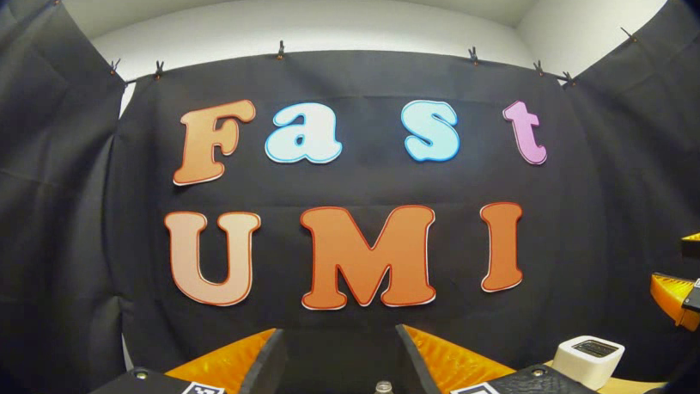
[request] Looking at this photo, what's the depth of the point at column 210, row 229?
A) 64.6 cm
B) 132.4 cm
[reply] A)
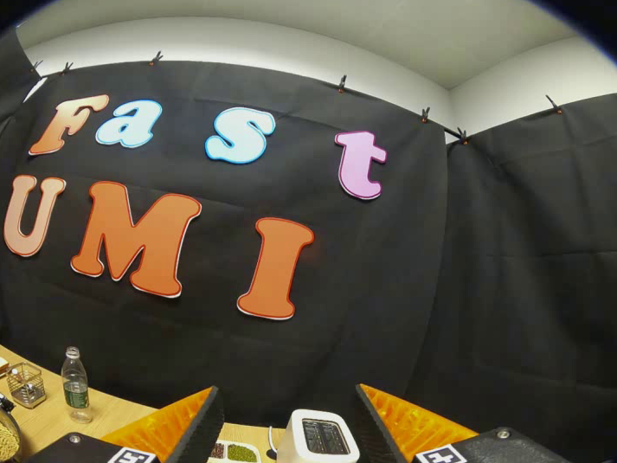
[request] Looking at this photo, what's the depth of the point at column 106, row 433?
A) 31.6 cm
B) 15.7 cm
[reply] A)
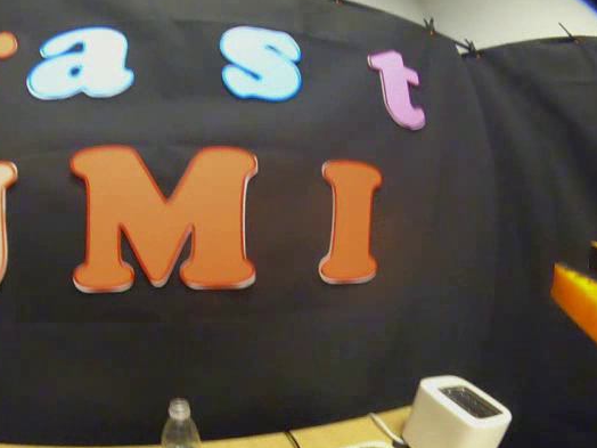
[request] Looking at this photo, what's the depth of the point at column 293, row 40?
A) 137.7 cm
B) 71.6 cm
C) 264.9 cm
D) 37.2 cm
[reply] B)
